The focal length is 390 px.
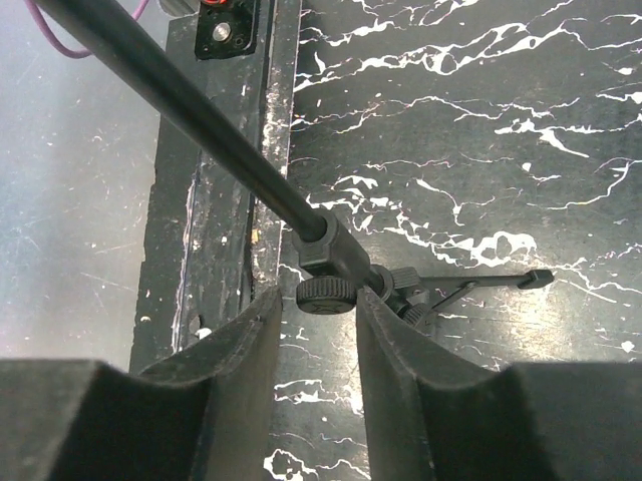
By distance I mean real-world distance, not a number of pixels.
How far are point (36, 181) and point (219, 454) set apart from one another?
0.551 meters

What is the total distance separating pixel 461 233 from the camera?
0.976ft

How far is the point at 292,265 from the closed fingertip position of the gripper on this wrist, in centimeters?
19.7

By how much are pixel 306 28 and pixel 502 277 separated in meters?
0.285

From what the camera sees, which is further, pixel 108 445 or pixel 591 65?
pixel 591 65

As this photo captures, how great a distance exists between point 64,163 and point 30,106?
11.6 cm

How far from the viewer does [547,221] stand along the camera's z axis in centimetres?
27.8

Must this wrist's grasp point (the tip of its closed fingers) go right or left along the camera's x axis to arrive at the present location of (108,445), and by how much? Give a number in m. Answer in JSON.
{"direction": "left", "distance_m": 0.017}

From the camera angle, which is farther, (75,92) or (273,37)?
(75,92)

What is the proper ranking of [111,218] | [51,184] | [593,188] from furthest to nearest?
[51,184] > [111,218] > [593,188]

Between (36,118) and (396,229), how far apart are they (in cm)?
48.8

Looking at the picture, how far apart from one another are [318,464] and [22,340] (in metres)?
0.380

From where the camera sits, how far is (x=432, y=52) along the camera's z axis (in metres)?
0.324

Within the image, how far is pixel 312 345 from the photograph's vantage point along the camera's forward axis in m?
0.328

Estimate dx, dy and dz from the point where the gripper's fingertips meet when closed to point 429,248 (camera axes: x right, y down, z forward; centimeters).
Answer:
(8.5, -1.7, 15.5)

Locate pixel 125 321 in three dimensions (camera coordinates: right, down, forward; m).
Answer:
(-0.201, 0.079, 0.401)

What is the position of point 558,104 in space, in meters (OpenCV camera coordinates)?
(0.173, -0.103, 0.285)

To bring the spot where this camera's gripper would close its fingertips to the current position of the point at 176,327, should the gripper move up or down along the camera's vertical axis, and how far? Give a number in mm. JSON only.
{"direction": "down", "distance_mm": 60}

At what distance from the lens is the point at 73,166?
0.461 meters

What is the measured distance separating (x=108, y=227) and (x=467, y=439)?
0.461 metres

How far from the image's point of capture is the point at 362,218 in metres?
0.327

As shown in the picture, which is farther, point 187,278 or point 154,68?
point 187,278

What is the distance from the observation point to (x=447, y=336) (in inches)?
11.46

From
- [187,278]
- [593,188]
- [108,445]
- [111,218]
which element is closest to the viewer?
[108,445]

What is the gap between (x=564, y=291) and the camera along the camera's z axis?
0.882ft

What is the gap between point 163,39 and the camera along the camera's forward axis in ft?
1.429

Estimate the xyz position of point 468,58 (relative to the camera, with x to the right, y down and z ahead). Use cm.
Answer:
(11.8, -14.9, 31.3)
